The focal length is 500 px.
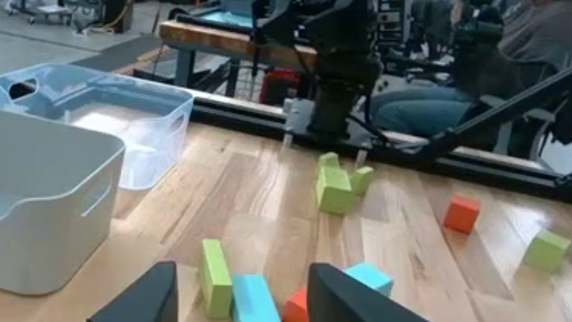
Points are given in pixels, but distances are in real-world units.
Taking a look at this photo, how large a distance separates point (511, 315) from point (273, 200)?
0.250 meters

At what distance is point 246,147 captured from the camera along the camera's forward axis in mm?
698

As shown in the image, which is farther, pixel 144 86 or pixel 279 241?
pixel 144 86

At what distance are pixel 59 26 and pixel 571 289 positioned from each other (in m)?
5.480

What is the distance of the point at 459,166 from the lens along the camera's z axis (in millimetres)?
756

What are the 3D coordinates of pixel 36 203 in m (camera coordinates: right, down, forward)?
(-0.153, 0.025, 0.284)

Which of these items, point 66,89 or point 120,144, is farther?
point 66,89

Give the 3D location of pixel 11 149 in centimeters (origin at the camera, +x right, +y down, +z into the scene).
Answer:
(-25.1, -1.2, 42.4)

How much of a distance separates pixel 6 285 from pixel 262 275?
0.199 m

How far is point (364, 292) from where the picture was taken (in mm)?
91

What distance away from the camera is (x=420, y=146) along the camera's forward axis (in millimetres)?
766

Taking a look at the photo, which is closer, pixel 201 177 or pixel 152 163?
pixel 152 163

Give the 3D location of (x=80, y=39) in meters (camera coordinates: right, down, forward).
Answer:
(-2.104, -1.250, 4.926)

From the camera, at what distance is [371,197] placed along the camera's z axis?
0.627 m

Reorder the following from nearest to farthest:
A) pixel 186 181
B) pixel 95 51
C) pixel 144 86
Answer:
1. pixel 186 181
2. pixel 144 86
3. pixel 95 51

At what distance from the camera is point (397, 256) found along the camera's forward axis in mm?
494

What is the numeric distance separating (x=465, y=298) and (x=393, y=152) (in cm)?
33.0

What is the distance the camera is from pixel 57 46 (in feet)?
14.986

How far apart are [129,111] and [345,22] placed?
35.2 cm

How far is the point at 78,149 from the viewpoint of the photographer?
418mm

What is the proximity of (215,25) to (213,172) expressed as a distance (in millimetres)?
1423

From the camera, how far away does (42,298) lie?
318 millimetres

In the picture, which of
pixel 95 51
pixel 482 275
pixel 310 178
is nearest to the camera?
pixel 482 275
